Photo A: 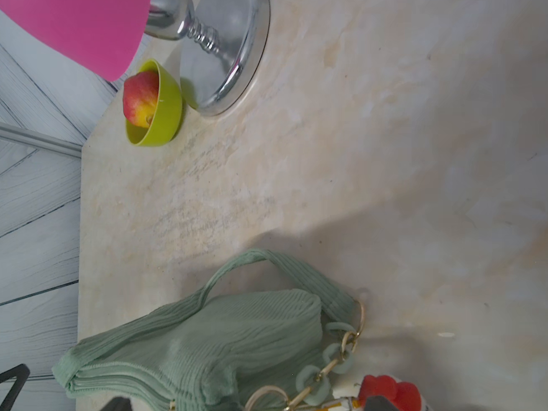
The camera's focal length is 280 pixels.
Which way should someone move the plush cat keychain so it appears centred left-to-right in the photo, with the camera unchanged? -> Left
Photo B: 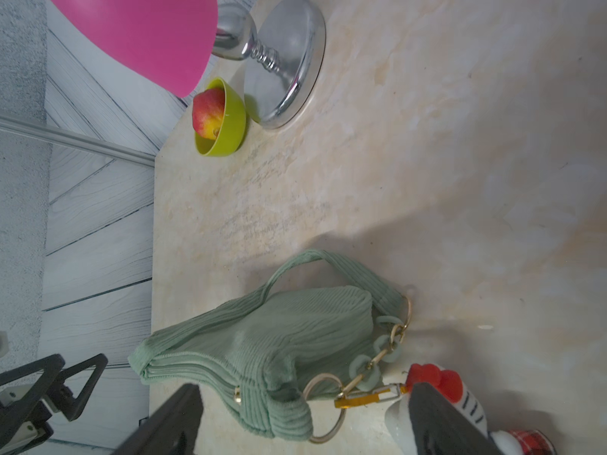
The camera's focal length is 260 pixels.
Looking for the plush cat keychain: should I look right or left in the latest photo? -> Right
